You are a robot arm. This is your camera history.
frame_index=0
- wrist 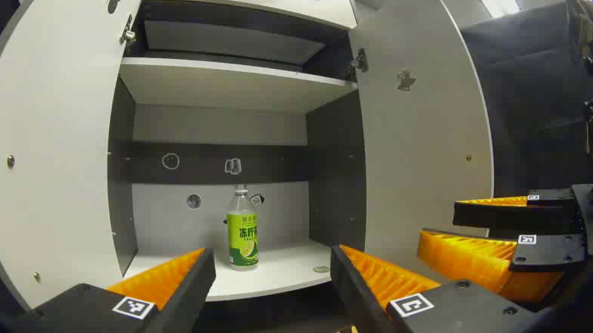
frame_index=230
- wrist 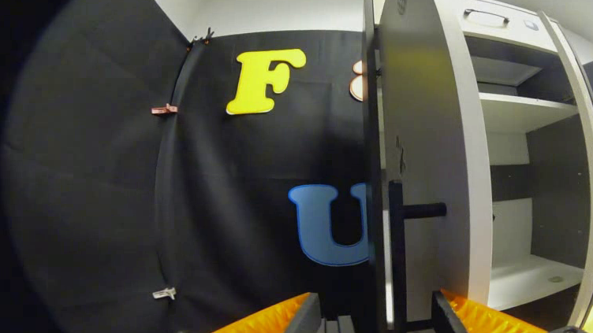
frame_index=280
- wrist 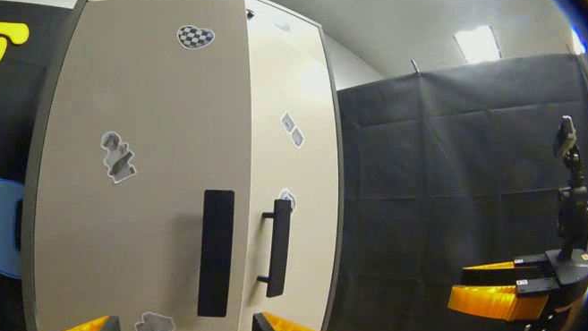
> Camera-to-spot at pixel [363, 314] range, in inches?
48.4 in
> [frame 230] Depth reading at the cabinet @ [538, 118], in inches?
15.6 in
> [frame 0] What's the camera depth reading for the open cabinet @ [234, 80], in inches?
17.3 in
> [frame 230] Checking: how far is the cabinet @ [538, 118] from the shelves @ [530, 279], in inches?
18.3 in
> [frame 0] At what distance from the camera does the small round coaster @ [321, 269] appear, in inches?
19.3 in
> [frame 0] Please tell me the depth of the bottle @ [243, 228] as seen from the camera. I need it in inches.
18.5 in
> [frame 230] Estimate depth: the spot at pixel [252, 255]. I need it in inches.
29.5 in
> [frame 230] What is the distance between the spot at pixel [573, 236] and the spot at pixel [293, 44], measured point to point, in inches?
44.4 in
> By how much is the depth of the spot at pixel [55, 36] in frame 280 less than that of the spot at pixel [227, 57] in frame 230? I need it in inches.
12.4 in
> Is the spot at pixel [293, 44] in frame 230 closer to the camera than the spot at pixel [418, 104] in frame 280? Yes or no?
Yes
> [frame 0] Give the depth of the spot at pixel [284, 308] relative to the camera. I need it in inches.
23.5 in
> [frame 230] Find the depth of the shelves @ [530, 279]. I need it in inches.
12.7 in
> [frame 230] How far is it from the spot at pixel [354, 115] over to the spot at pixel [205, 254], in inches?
27.9 in
